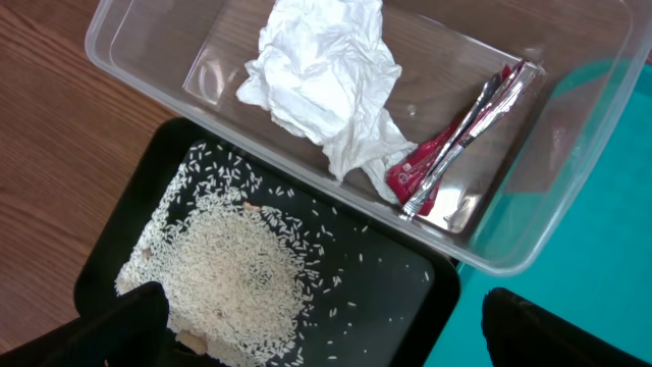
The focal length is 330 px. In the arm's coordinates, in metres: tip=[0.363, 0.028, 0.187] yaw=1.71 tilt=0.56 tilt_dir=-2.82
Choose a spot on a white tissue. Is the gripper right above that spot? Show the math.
White tissue: pixel (324, 71)
Spot straight below the gripper: (351, 245)
Gap right in the image ~ -0.021 m
Gap up in the image ~ 0.141 m
Image right, in the arm's axes = (cos(yaw), sin(yaw)) = (cos(1.71), sin(1.71)) = (-0.139, 0.990)
Image up, in the arm's axes = (-sin(yaw), cos(yaw)) = (-0.990, -0.139)
Move = gap right * image right + gap up * image up = -0.021 * (-0.139, 0.990) + 0.141 * (-0.990, -0.139) = (-0.137, -0.040) m
Target = tip + move = (0.363, 0.028) + (-0.137, -0.040) = (0.226, -0.012) m
Length of the move = sqrt((-0.137)**2 + (-0.040)**2) = 0.143 m
Lined up (within 0.02 m)? 0.143 >= 0.02, so no
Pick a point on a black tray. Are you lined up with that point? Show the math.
Black tray: pixel (399, 339)
Spot straight below the gripper: (351, 245)
Gap right in the image ~ 0.042 m
Gap up in the image ~ -0.078 m
Image right, in the arm's axes = (cos(yaw), sin(yaw)) = (cos(1.71), sin(1.71)) = (-0.139, 0.990)
Image up, in the arm's axes = (-sin(yaw), cos(yaw)) = (-0.990, -0.139)
Move = gap right * image right + gap up * image up = 0.042 * (-0.139, 0.990) + (-0.078) * (-0.990, -0.139) = (0.071, 0.052) m
Target = tip + move = (0.363, 0.028) + (0.071, 0.052) = (0.434, 0.080) m
Length of the move = sqrt(0.071**2 + 0.052**2) = 0.088 m
Lined up (within 0.02 m)? 0.088 >= 0.02, so no
